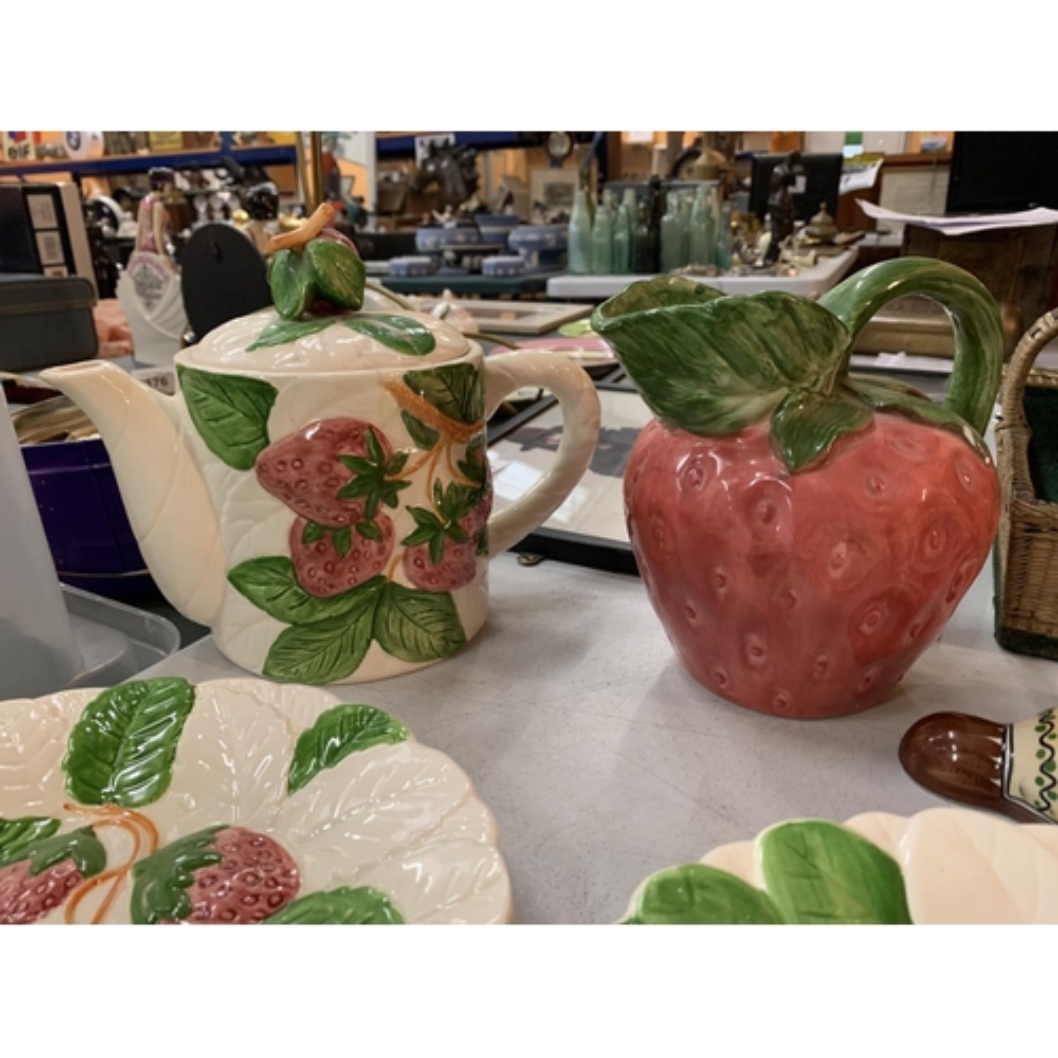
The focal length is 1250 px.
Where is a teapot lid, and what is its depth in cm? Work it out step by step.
Pixel: (322, 316)
Edge pixels: (185, 350), (468, 339)
Size in the image = √((468 - 185)² + (350 - 339)²) = 283 px
True size ≈ 12.3 cm
Depth = focal length × true size / size in the image = 1250 × 12.3 / 283 = 54.3 cm
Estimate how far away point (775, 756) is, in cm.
52.9
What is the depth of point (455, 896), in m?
0.423
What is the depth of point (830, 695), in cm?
53.4
